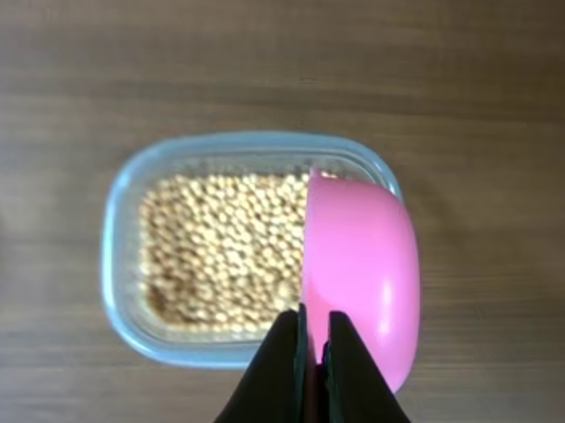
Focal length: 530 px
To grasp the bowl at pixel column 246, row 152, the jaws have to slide left.
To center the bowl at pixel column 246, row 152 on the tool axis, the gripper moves 4.0 centimetres to the left and 5.6 centimetres down.
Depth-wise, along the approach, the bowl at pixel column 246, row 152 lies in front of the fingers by 19.5 centimetres.
